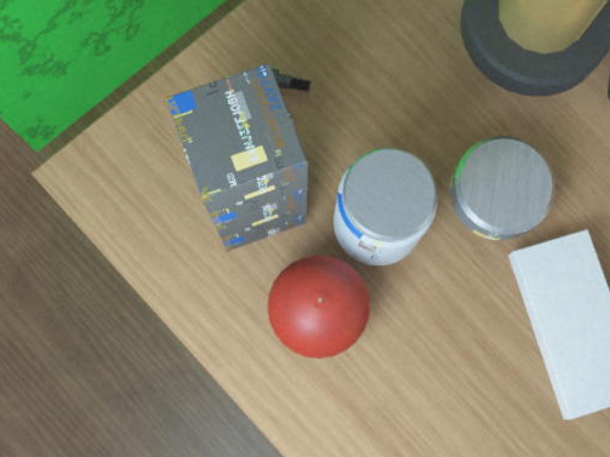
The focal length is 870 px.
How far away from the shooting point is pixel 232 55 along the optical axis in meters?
0.772

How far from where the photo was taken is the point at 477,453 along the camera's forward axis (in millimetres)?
705

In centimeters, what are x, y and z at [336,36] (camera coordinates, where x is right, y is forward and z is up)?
(2.8, 77.6, 17.0)

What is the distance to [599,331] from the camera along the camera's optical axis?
0.703 meters

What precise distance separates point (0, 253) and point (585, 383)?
1147mm

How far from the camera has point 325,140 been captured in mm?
757

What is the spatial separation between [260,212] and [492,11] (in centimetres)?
28.2

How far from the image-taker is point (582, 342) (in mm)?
701

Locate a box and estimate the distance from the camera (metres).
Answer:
(576, 325), 0.704 metres

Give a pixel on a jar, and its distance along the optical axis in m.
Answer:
(385, 206), 0.631 m

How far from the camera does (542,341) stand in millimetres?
707

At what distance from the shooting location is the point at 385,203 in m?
0.632

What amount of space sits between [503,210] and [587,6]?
0.173m

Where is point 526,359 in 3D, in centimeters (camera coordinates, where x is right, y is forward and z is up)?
(18.5, 72.0, -10.9)

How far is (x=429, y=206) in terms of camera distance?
2.071 ft
